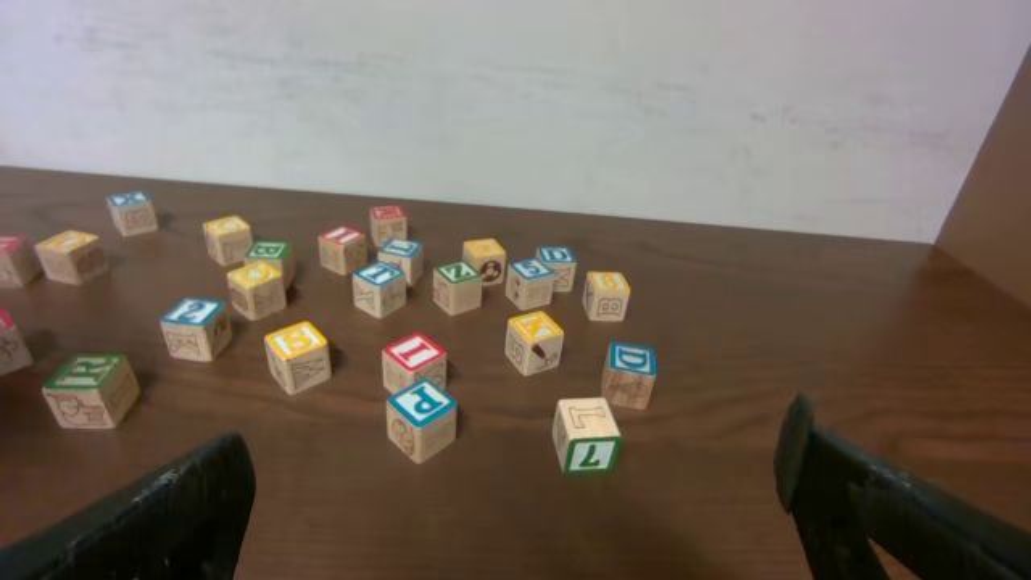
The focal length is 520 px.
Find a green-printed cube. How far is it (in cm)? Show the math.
Location: (585, 432)
Edge pixels: (584, 399), (588, 473)
Span in pixels = √((588 − 584)² + (473 − 399)²) = 74 px
Actual span ≈ 4.2 cm
Depth = focal length × actual span / span in pixels = 520 × 4.2 / 74 = 29.5 cm
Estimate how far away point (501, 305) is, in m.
0.444
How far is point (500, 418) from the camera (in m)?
0.334
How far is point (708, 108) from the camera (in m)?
0.574
